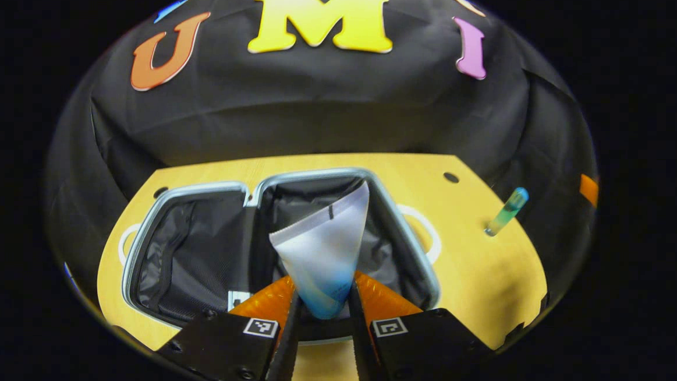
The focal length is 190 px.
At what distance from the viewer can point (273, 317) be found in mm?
69

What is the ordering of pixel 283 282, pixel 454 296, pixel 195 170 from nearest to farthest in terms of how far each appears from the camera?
pixel 283 282
pixel 454 296
pixel 195 170

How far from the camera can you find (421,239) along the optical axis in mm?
302

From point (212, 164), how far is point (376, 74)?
1.709 feet

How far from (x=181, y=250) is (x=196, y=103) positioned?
0.397m

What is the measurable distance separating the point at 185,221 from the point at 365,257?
1.035ft

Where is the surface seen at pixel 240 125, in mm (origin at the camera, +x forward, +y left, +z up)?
(392, 243, 187)

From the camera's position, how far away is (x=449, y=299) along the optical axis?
8.13 inches

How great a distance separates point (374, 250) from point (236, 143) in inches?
17.27

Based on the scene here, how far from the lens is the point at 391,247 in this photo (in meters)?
0.260

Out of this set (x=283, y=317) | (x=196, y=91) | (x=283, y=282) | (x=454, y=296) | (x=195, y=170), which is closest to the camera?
(x=283, y=317)

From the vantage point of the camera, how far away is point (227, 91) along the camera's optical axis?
0.319 meters

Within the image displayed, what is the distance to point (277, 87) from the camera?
1.126 feet

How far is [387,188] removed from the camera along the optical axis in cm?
41.7

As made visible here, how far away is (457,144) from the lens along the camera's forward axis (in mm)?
536

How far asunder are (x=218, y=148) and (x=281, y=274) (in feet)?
1.373

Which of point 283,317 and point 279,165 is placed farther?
point 279,165

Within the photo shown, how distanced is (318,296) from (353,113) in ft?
1.456

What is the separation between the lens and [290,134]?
1.445ft

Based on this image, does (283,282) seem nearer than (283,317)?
No

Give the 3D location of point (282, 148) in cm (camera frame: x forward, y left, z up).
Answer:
(46.7, 14.8, 12.9)

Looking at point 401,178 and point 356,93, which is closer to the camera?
point 356,93

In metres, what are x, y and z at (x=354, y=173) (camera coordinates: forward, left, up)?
(0.348, -0.030, 0.037)
